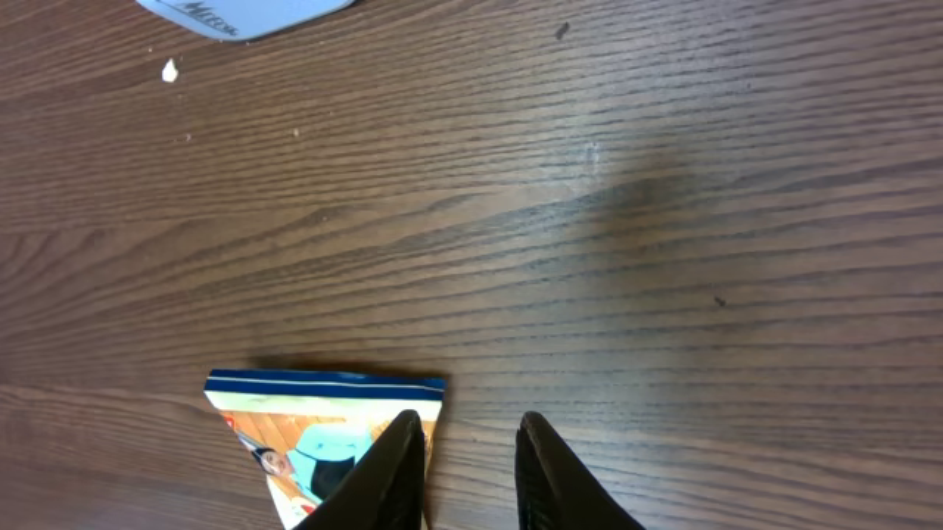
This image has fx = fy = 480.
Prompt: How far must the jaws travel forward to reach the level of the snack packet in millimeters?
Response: 126

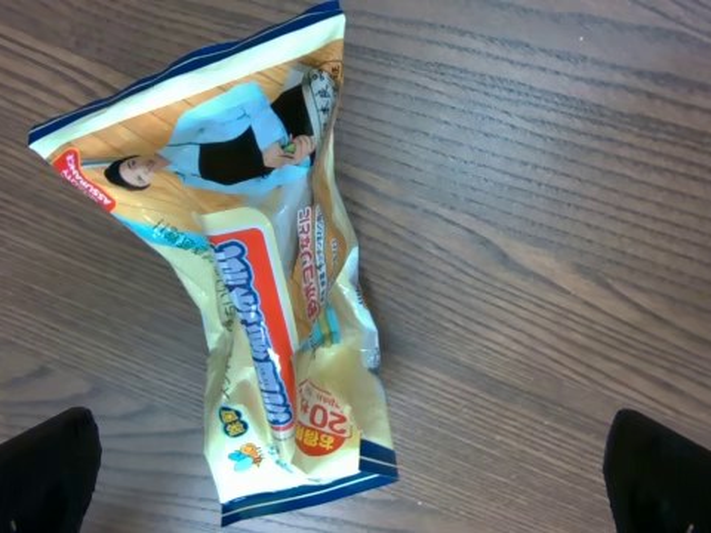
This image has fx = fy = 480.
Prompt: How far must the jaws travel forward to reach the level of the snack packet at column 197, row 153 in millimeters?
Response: 104

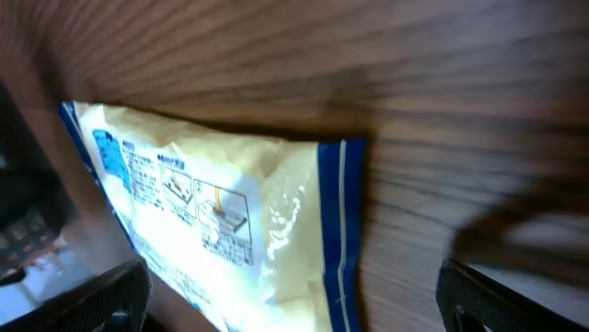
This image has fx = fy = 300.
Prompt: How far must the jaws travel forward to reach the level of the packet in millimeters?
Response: 32

